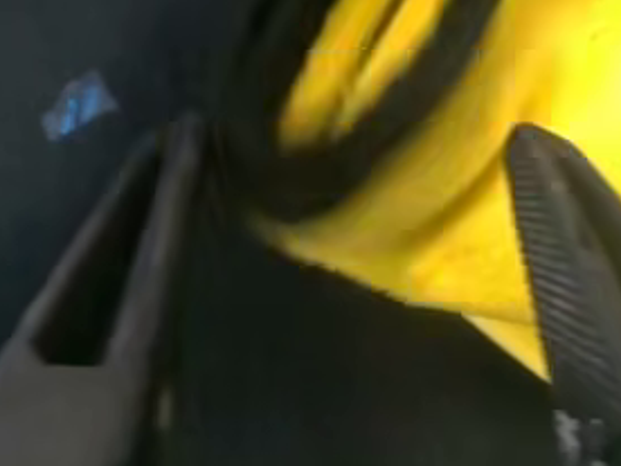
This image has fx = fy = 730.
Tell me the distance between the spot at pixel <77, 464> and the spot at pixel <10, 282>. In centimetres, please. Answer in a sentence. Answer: distance from the spot at pixel <77, 464> to the spot at pixel <10, 282> is roughly 17.0 centimetres
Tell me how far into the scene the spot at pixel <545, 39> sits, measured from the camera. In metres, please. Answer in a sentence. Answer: The distance from the camera to the spot at pixel <545, 39> is 0.151 metres.
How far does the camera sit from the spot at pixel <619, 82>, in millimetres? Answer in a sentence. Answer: From the viewpoint of this photo, the spot at pixel <619, 82> is 146 millimetres away.
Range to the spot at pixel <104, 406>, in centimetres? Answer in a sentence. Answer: The estimated depth of the spot at pixel <104, 406> from the camera is 7.7 centimetres.
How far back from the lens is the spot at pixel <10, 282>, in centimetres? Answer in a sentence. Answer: The camera is separated from the spot at pixel <10, 282> by 22.5 centimetres.
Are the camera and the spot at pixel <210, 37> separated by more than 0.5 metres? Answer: No.
